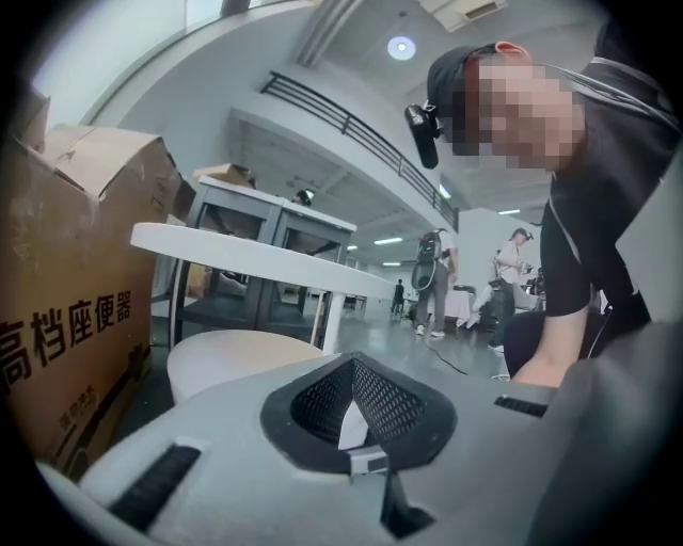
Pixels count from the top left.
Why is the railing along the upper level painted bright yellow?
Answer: The railing is actually dark, not bright yellow.
Is it pixel column 199, row 305 or the white table leg at column 331, row 319 that's farther from the camera?
Answer: pixel column 199, row 305
Is it pixel column 291, row 323 or the tabletop at column 256, row 260 that's farther from the camera?
Answer: pixel column 291, row 323
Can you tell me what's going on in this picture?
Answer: A fisheye view of a large indoor hall shows a person in dark clothes leaning in on the right, white-topped tables and a cardboard box on the left, and other people standing in the background.
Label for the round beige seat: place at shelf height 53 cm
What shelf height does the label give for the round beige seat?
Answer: 53 cm
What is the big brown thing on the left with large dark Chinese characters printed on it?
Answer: Box
